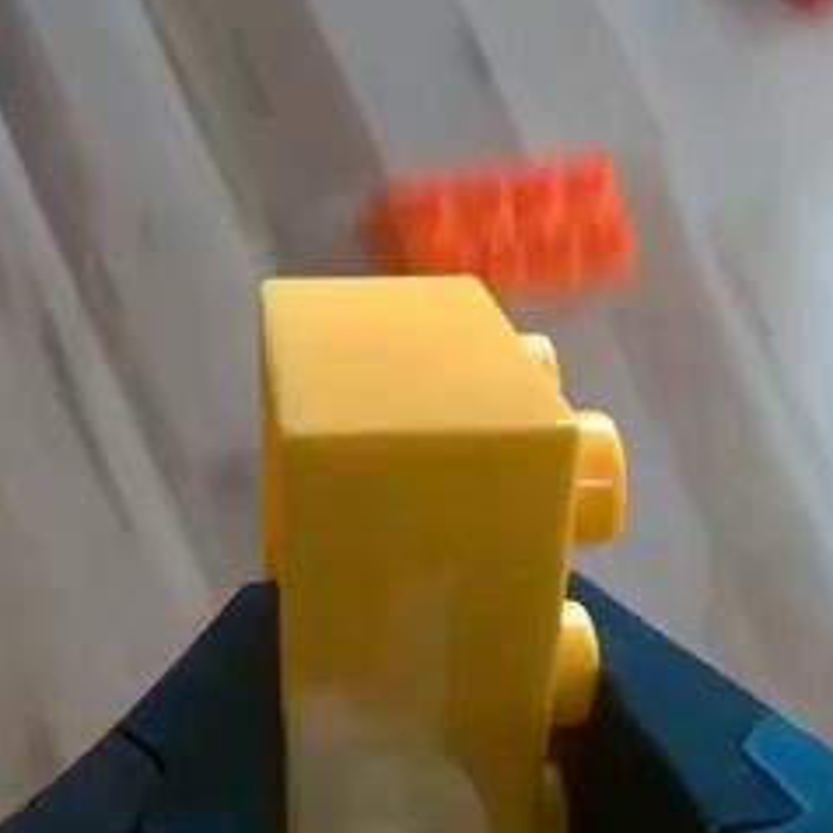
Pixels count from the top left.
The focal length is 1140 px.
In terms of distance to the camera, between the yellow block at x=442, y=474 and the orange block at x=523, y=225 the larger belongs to the orange block.
